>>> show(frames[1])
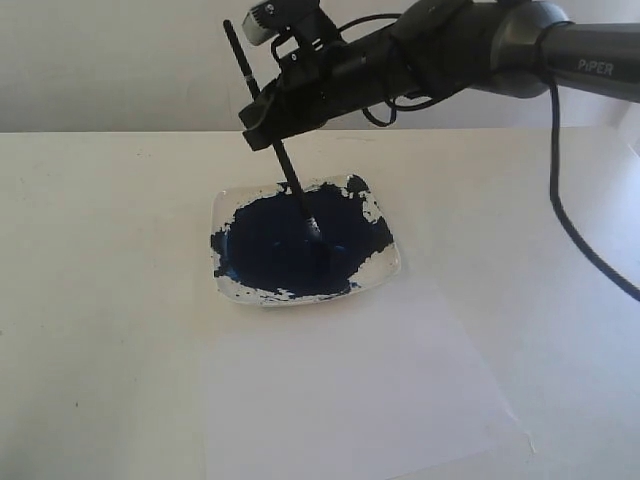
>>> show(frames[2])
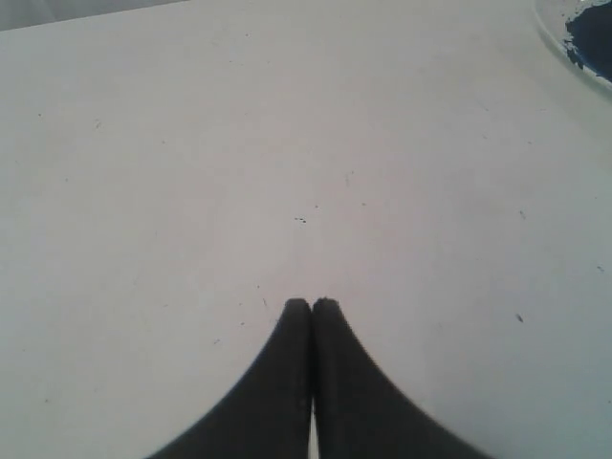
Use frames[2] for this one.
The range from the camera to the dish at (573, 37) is 0.405 m.
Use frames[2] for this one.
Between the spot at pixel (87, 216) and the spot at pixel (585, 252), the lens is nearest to the spot at pixel (585, 252).
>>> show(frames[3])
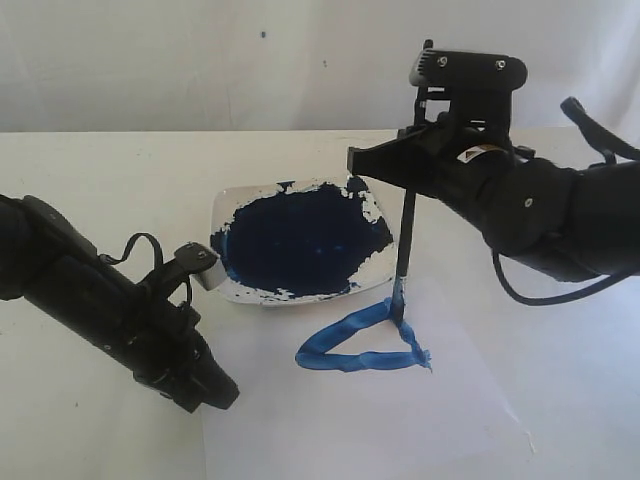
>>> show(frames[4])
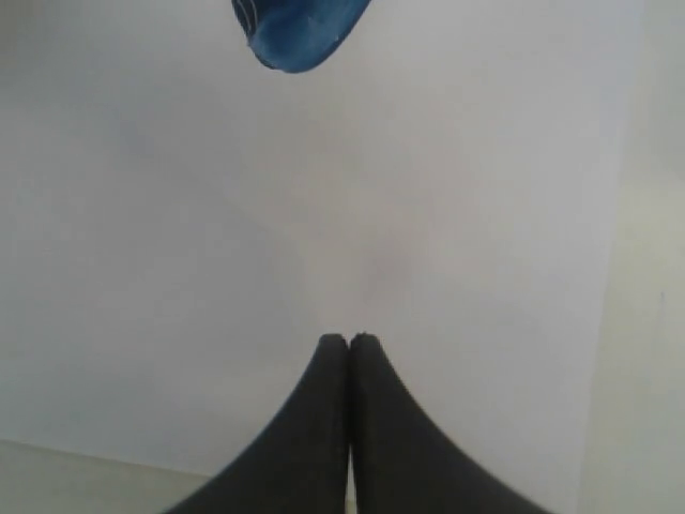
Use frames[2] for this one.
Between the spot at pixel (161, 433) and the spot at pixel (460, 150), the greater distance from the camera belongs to the spot at pixel (460, 150).
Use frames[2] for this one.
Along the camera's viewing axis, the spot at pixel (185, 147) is 0.370 m out.
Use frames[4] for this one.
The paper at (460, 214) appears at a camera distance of 0.164 m.
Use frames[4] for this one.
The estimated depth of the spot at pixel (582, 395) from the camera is 0.173 m.
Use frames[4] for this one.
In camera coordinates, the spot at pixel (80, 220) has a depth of 0.120 m.
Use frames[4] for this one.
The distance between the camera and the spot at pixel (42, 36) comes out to 0.120 m.
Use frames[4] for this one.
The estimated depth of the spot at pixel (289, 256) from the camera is 0.139 m.
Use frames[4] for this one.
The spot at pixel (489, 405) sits 0.158 m from the camera.
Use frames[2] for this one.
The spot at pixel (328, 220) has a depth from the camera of 0.297 m.
